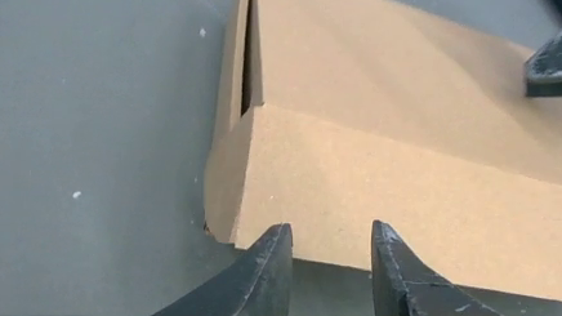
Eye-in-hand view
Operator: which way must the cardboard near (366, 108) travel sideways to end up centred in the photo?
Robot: Left
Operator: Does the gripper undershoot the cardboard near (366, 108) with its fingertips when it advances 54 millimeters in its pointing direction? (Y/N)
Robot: Y
